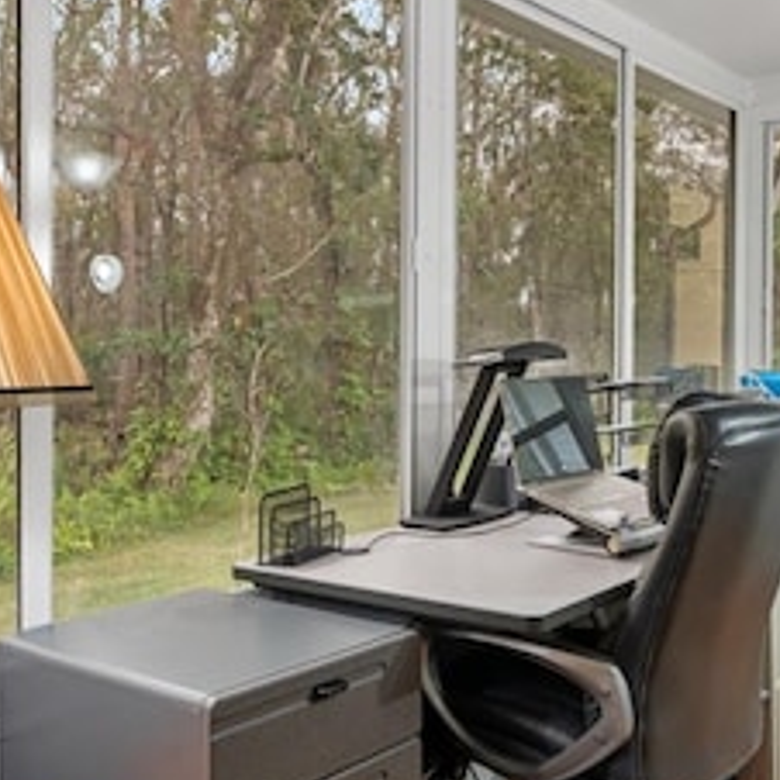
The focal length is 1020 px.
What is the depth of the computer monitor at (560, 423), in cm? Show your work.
Endpoints: (542, 374), (561, 480)
True size ≈ 26.2 cm
Size in the image = √((561 - 542)² + (480 - 374)²) = 108 px
Depth = focal length × true size / size in the image = 1020 × 26.2 / 108 = 247.4 cm
